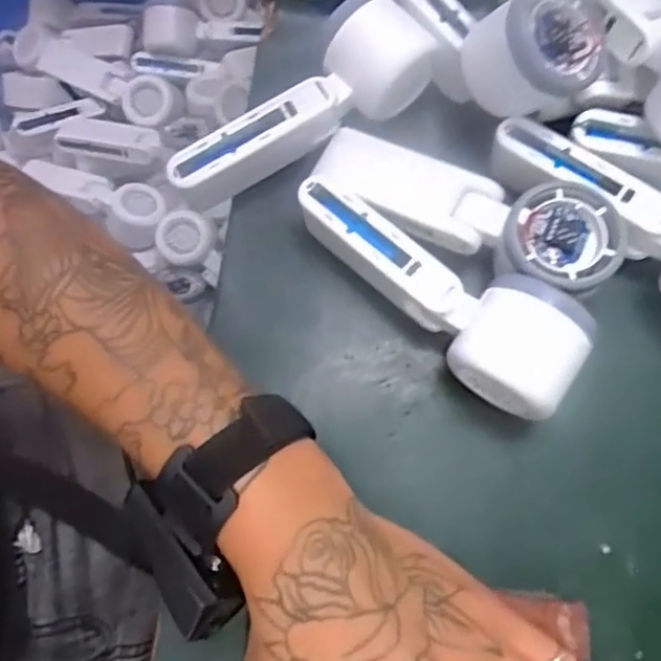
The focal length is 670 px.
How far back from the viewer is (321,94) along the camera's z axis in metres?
0.354

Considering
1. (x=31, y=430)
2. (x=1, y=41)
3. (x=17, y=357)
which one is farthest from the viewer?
(x=1, y=41)

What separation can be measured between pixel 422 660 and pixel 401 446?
0.405ft

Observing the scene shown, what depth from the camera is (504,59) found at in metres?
0.354

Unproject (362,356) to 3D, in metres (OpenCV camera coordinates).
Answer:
(0.018, 0.013, 0.368)

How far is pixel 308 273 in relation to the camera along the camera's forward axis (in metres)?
0.381

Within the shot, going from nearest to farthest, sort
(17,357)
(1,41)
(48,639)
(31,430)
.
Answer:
(17,357) → (48,639) → (31,430) → (1,41)

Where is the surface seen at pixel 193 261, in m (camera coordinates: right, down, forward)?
(-0.137, -0.070, 0.664)

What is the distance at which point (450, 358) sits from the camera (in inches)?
13.06

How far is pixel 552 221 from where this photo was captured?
0.331 meters

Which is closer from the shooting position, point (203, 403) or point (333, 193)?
point (203, 403)

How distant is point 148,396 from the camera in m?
0.285

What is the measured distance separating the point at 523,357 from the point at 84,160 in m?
0.523

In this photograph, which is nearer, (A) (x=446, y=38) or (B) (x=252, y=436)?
(B) (x=252, y=436)

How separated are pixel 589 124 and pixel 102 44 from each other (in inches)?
21.93

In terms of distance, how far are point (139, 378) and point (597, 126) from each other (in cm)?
27.1

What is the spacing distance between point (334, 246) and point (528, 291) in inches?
4.02

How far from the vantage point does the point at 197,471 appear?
0.272 metres

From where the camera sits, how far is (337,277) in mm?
381

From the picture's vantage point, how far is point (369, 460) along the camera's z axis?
36.0 cm

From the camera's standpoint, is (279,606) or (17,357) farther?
(17,357)

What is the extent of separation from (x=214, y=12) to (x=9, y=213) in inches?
19.43

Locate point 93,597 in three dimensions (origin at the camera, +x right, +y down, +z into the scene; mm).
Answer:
(-161, 180, 475)
